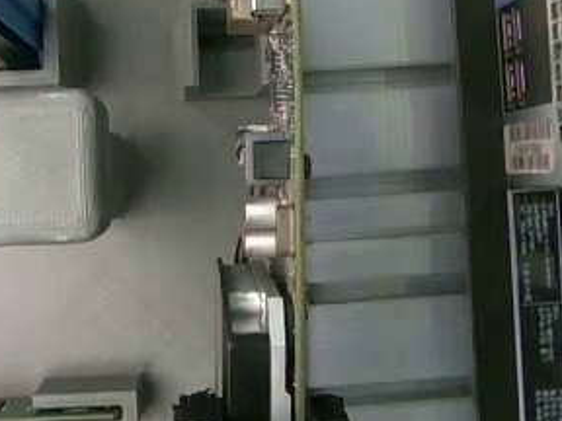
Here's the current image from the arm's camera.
Depth to the gpu at (254, 334), please. I need it in centimeters. A rough figure will do. Leave out the unit. -> 15
How far into the scene is the grey parts tray at (137, 318), counting from the camera in centimeters? A rough figure will do. Leave out the unit. -> 28
depth from camera for the spot at pixel (518, 379)
I need it in centimeters. A rough figure will do. Leave out the unit. -> 29
